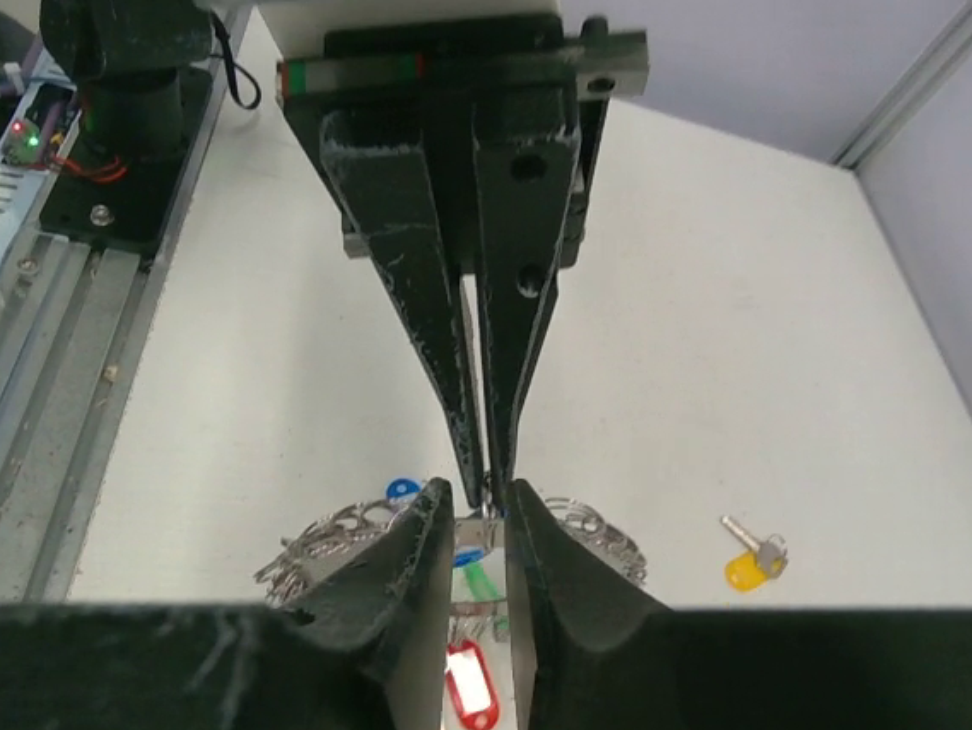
If a vertical crop line were drawn between the red tag at (470, 684) and the yellow-tagged key at (762, 563), which side, right or left, should you keep to retain the red tag at (470, 684)?
Answer:
left
Which one, the yellow-tagged key at (762, 563) or the red tag at (470, 684), is not the leftmost of the two?
Answer:
the yellow-tagged key
